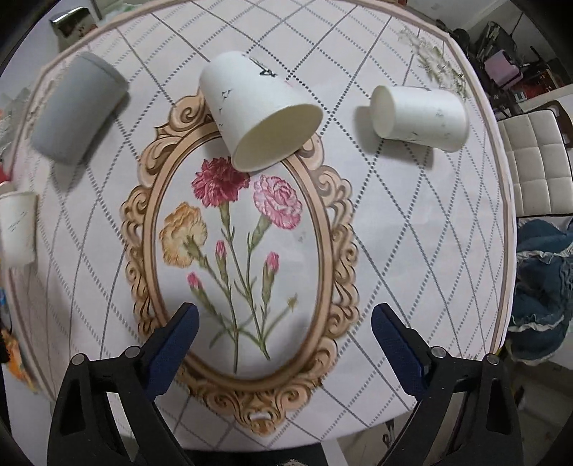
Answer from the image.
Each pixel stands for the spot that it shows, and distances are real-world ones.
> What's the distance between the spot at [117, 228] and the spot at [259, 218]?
around 0.138 meters
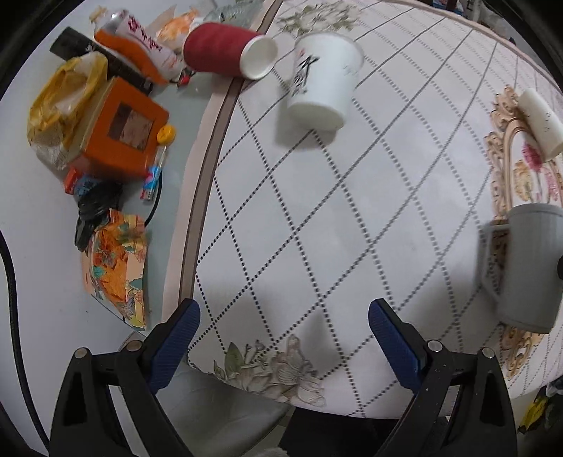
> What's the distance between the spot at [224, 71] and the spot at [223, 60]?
around 0.022 meters
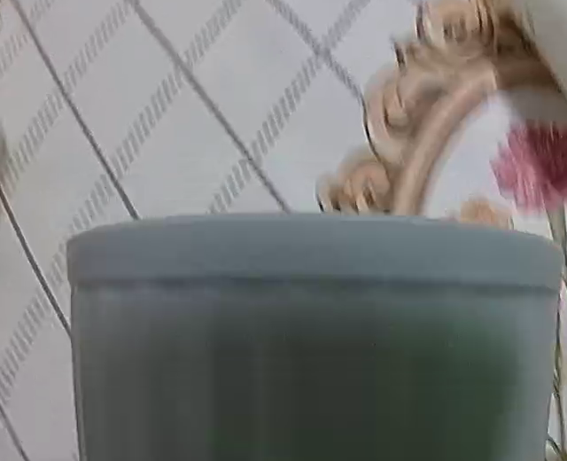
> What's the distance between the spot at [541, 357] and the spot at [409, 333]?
around 0.026 meters
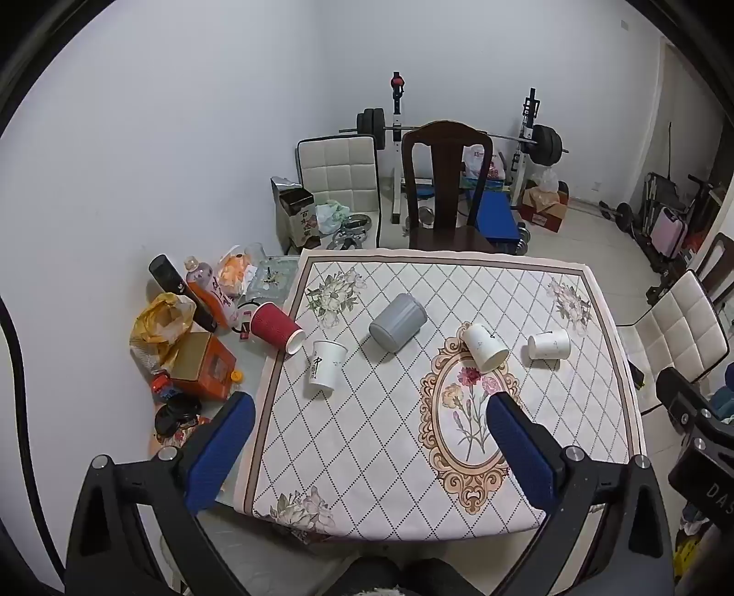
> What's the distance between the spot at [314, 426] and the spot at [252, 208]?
around 0.819 meters
